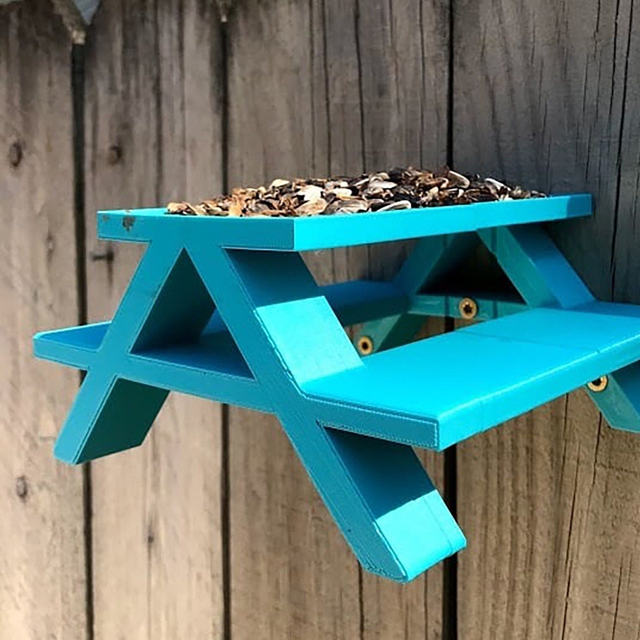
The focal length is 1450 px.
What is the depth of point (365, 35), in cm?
66.1
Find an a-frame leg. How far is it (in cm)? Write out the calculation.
Location: (328, 456)
Opposite edges: (213, 246), (423, 569)
Span in pixels = √((423 - 213)² + (569 - 246)²) = 385 px
True span ≈ 12.5 cm
Depth = focal length · true span / span in pixels = 1450 · 12.5 / 385 = 47.1 cm
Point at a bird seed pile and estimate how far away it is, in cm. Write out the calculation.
Location: (355, 195)
Opposite edges: (167, 207), (542, 195)
Span in pixels = √((542 - 167)² + (207 - 195)²) = 375 px
True span ≈ 14.1 cm
Depth = focal length · true span / span in pixels = 1450 · 14.1 / 375 = 54.5 cm
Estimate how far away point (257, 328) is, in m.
0.47
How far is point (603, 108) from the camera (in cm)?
58.8
